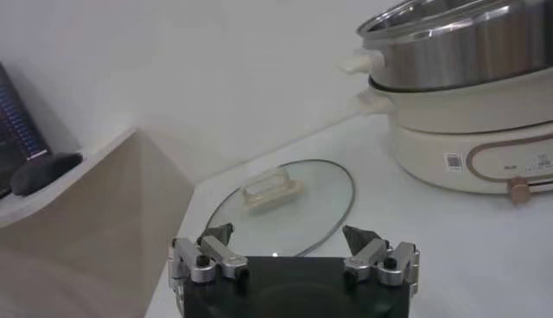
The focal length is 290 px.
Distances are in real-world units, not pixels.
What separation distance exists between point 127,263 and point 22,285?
34.0 cm

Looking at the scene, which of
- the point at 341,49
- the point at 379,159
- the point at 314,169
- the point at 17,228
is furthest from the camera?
the point at 17,228

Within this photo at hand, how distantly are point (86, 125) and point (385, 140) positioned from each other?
677 mm

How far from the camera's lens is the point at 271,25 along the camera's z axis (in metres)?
0.602

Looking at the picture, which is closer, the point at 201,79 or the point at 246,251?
the point at 246,251

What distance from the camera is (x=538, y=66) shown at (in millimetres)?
241

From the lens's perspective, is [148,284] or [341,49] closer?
[341,49]

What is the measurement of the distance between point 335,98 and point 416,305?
0.497 meters

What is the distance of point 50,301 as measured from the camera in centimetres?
90.1

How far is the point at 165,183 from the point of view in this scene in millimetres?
749

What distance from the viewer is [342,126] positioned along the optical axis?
2.199 feet

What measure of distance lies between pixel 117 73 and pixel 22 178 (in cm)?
29.3

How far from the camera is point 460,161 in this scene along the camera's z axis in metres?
0.325

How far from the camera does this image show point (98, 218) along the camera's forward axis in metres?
0.774

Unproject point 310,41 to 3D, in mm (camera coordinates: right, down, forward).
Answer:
(71, -261, 618)

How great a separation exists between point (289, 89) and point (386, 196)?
0.355m

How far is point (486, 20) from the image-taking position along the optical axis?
9.35 inches

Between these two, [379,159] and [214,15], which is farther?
[214,15]

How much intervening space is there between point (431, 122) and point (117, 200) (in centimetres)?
76.0

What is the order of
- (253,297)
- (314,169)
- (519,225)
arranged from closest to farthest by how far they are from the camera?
(253,297) < (519,225) < (314,169)

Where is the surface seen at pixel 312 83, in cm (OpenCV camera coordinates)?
(7.9, -17.9, 65.7)

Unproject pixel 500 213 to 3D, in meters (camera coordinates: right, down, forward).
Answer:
(0.246, 0.059, 0.311)

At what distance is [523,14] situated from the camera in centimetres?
22.7
